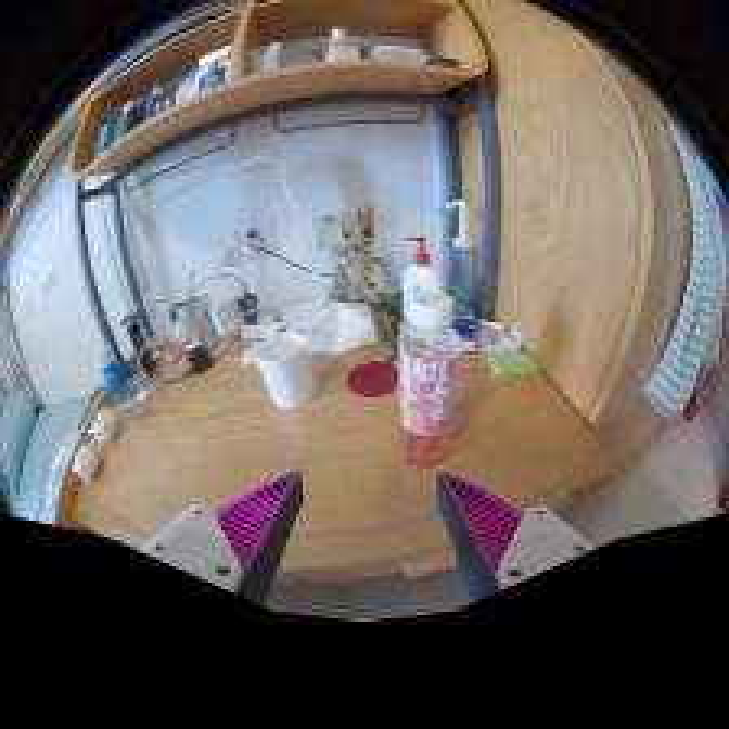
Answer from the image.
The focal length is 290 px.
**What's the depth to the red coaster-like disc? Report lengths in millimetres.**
I'd estimate 448 mm.

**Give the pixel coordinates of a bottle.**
(x=424, y=346)

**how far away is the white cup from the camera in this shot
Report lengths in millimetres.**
About 375 mm from the camera.

